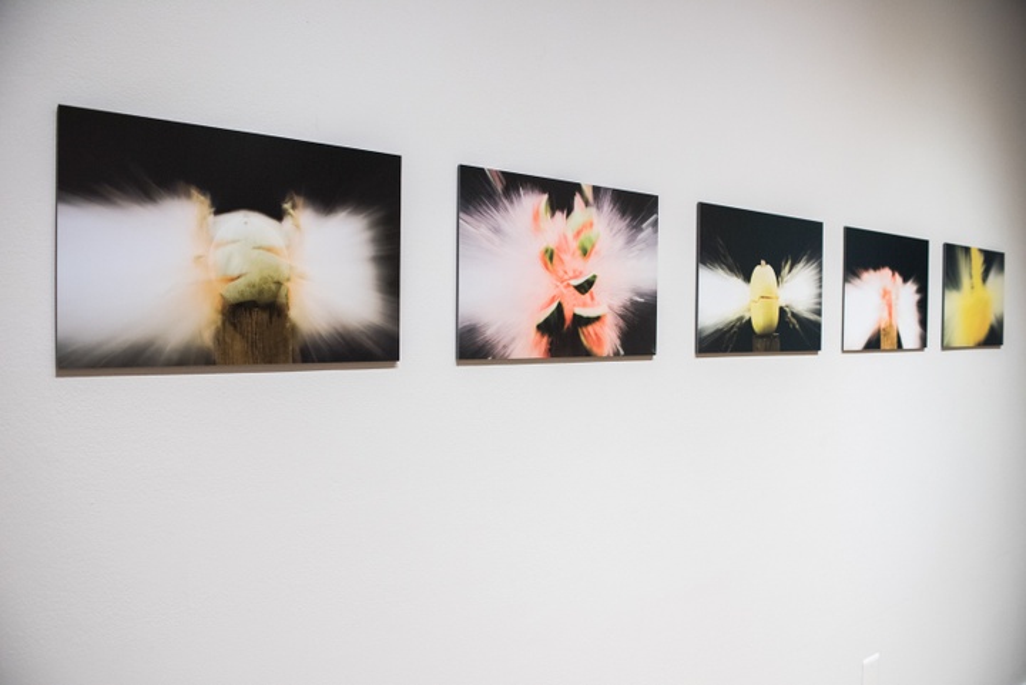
Based on the photo, the length of the large photograph at (220,247) is estimated at 1.8 ft.
